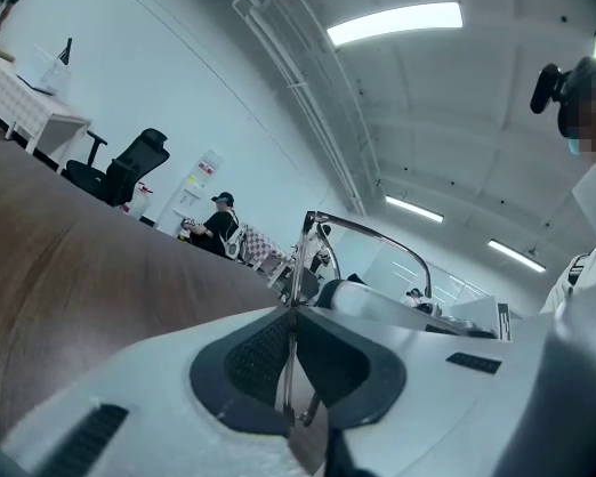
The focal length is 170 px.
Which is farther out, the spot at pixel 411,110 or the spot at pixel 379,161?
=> the spot at pixel 379,161
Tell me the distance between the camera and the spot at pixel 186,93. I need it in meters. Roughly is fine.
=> 1.4 m
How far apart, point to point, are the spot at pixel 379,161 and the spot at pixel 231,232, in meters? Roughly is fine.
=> 3.8 m
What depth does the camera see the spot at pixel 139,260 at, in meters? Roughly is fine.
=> 0.4 m
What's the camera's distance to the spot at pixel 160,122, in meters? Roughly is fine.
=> 1.4 m
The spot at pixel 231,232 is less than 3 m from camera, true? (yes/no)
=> yes
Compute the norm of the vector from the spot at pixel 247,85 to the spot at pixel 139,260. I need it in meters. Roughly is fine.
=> 2.6 m
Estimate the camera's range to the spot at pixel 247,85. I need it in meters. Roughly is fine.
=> 1.8 m
